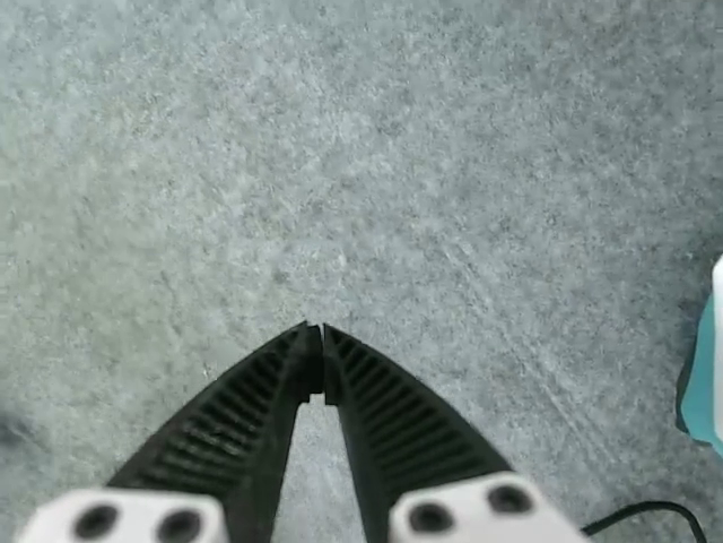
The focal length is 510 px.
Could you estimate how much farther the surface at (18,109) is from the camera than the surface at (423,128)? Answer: About 73 millimeters.
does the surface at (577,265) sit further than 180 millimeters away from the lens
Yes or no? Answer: Yes.
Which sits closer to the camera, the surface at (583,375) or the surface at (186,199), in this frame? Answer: The surface at (583,375).
